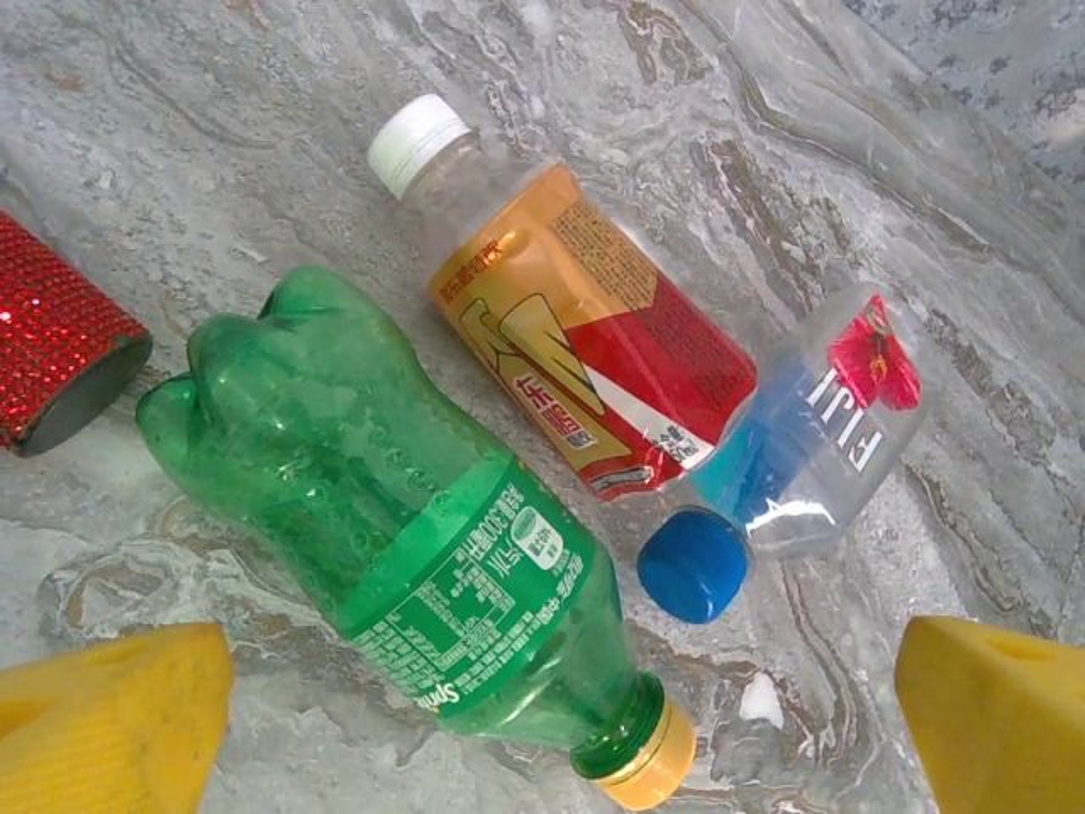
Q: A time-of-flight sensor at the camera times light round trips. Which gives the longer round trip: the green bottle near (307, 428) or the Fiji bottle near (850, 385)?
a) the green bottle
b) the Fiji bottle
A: b
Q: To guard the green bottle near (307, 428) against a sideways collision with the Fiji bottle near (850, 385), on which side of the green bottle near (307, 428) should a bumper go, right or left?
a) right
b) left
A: a
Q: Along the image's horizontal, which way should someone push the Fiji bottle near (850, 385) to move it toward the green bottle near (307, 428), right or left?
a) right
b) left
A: b
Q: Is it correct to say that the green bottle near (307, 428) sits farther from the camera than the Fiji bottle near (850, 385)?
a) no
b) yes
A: a
